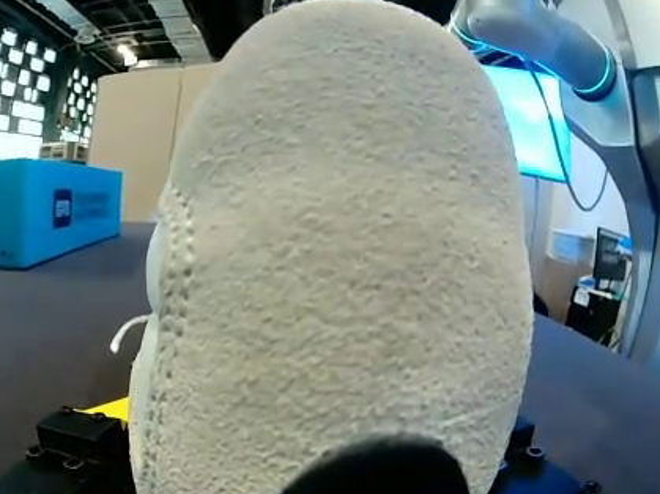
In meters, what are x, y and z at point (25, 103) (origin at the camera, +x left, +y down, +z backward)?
(5.584, -2.947, -3.873)

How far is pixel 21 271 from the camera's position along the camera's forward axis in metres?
0.272

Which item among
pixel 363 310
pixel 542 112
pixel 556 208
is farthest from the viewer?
pixel 556 208

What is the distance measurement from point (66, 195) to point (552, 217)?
3.183 metres

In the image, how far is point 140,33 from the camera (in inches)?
185.25

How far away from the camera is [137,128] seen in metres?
2.136

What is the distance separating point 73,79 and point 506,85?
7.428 m

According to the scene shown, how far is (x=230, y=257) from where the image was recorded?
0.042 metres

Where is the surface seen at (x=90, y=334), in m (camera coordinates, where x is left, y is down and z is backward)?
(0.162, 0.058, -0.178)

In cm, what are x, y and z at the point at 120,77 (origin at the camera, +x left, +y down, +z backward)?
(162.7, -142.2, -205.0)

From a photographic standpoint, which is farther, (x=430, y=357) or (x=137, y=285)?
(x=137, y=285)

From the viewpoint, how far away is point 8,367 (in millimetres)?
110

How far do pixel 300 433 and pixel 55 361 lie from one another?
0.186 meters

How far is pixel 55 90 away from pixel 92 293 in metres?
7.403

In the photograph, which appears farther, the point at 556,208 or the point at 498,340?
the point at 556,208

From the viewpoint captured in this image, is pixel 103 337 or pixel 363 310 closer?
pixel 363 310

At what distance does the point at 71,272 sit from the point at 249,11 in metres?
6.153

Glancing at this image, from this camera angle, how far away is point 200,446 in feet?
0.126

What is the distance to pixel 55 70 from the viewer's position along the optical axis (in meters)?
4.299

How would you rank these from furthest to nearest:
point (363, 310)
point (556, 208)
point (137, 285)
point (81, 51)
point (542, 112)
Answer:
1. point (81, 51)
2. point (556, 208)
3. point (542, 112)
4. point (137, 285)
5. point (363, 310)

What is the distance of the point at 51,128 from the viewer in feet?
14.959

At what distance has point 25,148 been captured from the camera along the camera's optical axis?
4128 mm

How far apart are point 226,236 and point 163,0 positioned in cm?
605.1
